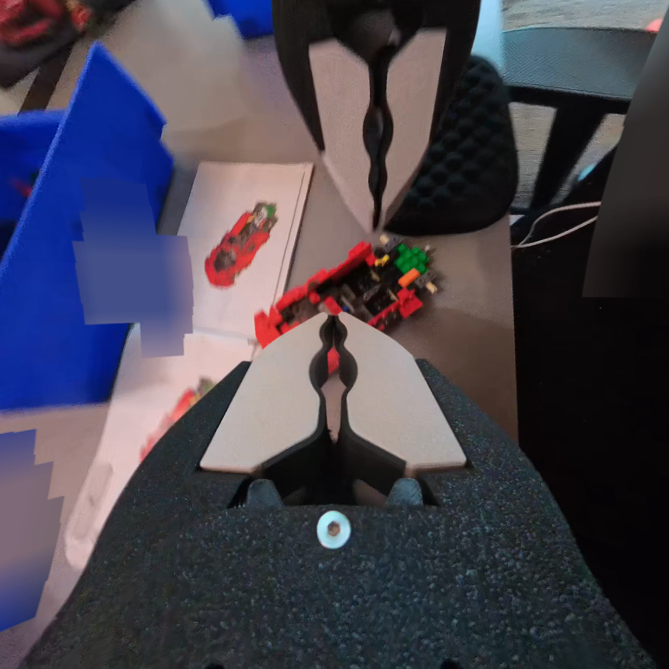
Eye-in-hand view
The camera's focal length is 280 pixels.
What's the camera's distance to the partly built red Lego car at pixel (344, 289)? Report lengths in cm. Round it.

23 cm

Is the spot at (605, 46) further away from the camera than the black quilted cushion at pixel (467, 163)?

yes

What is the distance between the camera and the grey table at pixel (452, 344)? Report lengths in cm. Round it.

21 cm

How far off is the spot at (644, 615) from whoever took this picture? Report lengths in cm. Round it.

16 cm

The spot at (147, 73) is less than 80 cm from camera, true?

yes

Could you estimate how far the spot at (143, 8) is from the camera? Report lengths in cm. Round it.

40 cm

